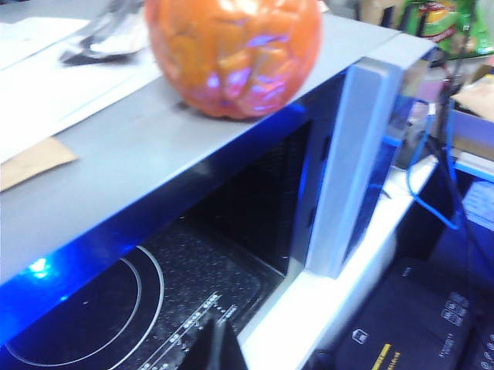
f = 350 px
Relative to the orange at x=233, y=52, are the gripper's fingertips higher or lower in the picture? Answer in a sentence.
In the picture, the gripper's fingertips appear lower than the orange at x=233, y=52.

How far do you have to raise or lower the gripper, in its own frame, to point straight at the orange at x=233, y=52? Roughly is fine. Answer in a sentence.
The up/down offset of the orange at x=233, y=52 from the tool axis, in gripper coordinates, is 0.06 m up.

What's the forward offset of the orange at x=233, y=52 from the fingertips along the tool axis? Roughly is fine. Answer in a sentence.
The approach-axis offset between the TCP and the orange at x=233, y=52 is 0.07 m.

